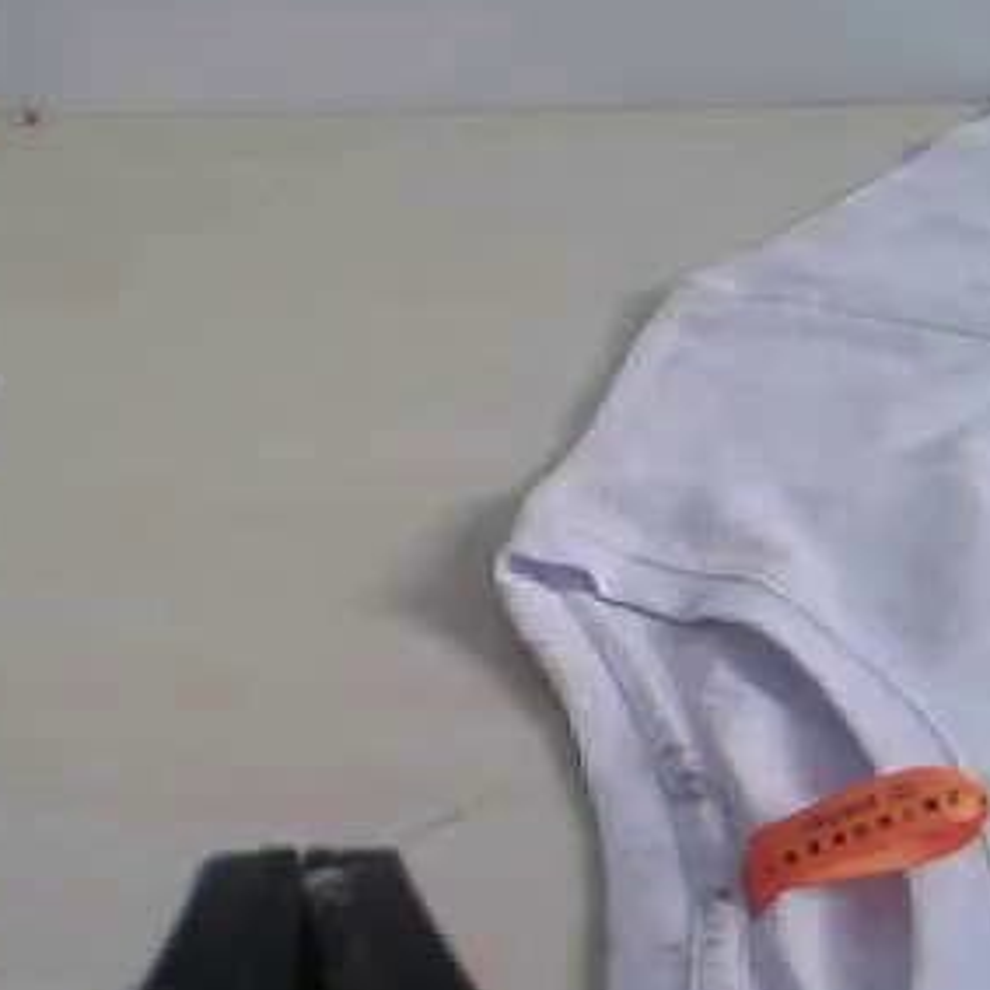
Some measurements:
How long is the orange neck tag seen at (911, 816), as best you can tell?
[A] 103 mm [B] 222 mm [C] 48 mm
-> C
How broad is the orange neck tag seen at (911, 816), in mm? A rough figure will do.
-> 17 mm
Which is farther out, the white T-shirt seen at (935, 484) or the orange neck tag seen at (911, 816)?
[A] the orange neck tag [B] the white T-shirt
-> B
